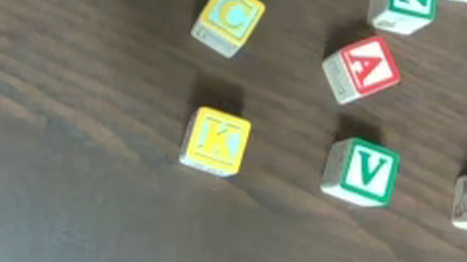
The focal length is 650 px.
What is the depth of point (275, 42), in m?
0.401
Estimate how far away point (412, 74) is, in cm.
40.9
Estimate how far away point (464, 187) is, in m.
0.386
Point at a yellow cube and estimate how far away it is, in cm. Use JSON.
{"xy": [215, 139], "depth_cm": 35.3}
